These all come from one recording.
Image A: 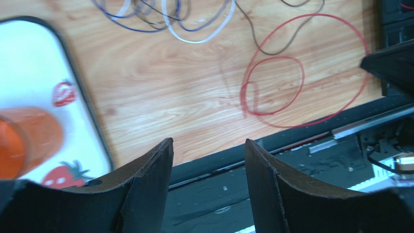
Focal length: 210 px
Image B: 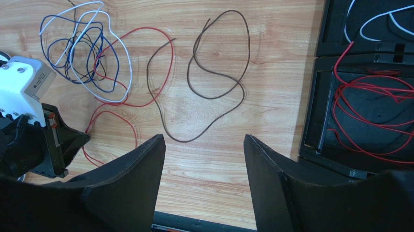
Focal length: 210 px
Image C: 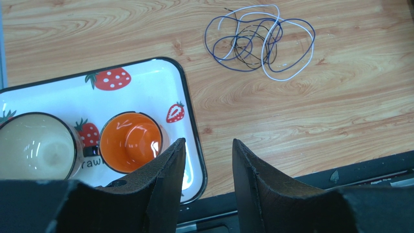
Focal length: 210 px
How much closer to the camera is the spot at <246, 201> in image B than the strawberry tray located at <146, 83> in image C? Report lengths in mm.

78 mm

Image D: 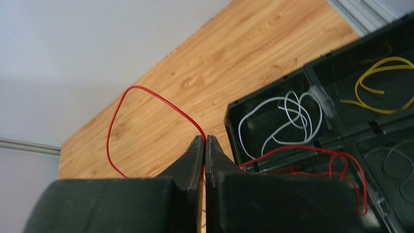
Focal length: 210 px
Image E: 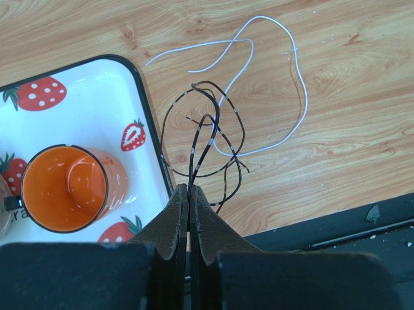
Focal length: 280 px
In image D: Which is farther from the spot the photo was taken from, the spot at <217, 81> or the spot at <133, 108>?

the spot at <133, 108>

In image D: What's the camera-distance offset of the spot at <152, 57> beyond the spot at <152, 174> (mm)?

119 mm

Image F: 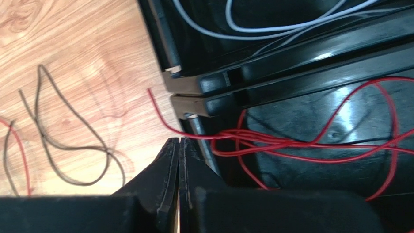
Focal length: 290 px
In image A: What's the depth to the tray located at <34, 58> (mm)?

288 mm

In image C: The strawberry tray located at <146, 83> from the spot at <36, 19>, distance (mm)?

255 mm

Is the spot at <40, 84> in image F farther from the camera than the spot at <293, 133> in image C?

no

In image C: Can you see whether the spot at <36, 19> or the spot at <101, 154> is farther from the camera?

the spot at <36, 19>

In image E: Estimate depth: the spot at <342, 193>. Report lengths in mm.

355 mm

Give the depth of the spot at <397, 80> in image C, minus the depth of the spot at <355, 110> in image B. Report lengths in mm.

149 mm

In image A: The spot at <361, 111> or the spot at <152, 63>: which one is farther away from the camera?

the spot at <361, 111>

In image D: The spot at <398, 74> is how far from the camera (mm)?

303 mm

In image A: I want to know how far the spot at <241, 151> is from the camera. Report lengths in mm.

375 mm

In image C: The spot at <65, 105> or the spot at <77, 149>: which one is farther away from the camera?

the spot at <65, 105>

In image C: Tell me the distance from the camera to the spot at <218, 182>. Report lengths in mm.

374 mm

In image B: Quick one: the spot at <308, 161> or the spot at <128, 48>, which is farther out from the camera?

the spot at <128, 48>

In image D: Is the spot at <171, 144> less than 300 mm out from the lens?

no

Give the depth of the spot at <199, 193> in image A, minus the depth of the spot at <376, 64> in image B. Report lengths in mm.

170 mm

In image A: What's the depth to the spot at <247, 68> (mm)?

347 mm

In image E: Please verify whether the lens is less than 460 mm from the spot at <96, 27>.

yes

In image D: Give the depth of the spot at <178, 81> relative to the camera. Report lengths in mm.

596 mm

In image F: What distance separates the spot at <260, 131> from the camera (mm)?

208 mm

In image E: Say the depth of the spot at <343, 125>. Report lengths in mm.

357 mm

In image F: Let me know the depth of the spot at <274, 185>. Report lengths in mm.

220 mm

